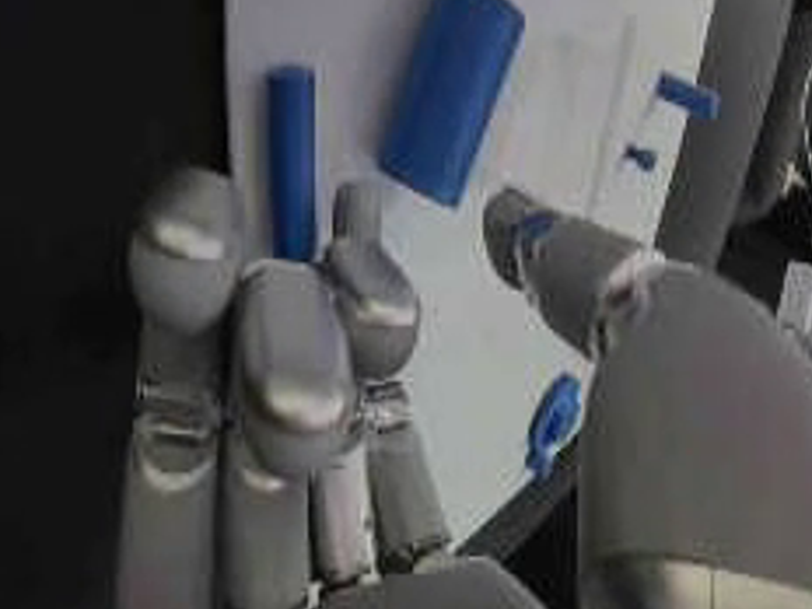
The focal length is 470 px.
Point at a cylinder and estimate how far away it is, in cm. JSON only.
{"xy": [456, 82], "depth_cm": 14.9}
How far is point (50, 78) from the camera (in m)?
0.09
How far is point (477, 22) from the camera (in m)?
0.14
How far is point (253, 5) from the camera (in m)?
0.12
